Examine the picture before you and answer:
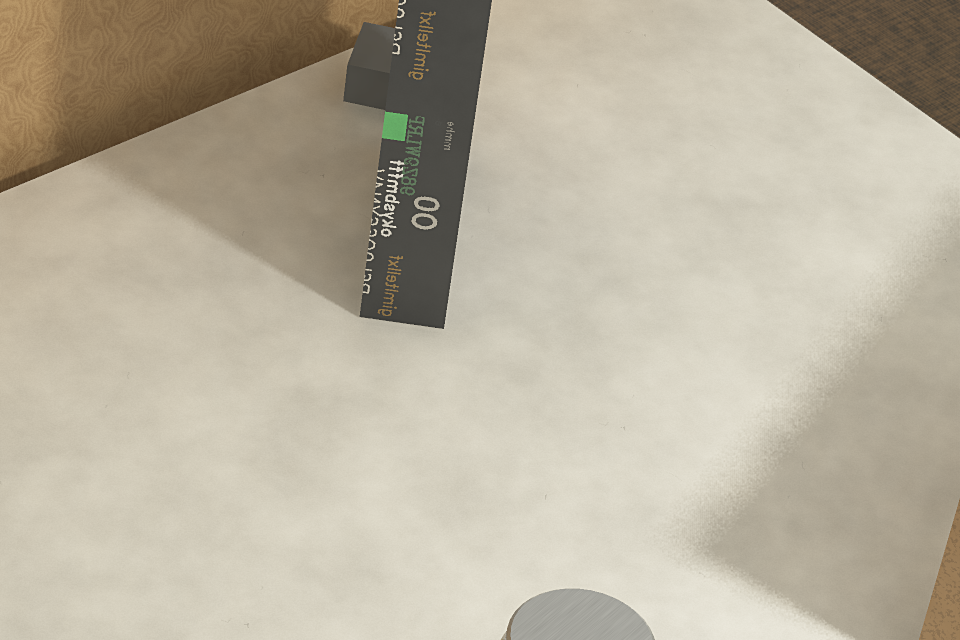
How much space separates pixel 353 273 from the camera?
83.31 inches

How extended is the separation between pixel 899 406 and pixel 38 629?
56.1 centimetres

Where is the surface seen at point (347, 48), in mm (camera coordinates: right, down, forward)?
(-91, -187, 2336)

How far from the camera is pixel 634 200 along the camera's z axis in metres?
2.205

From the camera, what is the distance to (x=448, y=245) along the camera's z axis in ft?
6.700

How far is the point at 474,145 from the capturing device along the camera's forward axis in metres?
2.230

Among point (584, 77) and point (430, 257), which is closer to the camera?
point (430, 257)

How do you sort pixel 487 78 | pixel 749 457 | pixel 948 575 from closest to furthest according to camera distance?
pixel 948 575, pixel 749 457, pixel 487 78

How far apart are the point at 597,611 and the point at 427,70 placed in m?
0.364

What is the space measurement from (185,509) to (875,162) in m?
0.584

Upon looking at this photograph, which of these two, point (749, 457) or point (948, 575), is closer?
point (948, 575)

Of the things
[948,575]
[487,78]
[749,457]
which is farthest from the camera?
[487,78]

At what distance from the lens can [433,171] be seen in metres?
2.007

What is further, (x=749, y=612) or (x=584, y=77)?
(x=584, y=77)

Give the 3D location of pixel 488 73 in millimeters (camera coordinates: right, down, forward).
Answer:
(6, -167, 2292)

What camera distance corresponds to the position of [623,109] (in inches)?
89.72

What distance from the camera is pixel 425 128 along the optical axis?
6.518 ft

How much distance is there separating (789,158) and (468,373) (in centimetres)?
32.5

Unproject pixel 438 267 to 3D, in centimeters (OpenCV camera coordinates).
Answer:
(-2.5, -3.2, 205.4)

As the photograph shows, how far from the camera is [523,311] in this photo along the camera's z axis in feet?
6.915

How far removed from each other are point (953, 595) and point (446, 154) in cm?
39.9

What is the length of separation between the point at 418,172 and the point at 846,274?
0.323 metres

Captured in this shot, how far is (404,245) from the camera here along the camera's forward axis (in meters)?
2.045
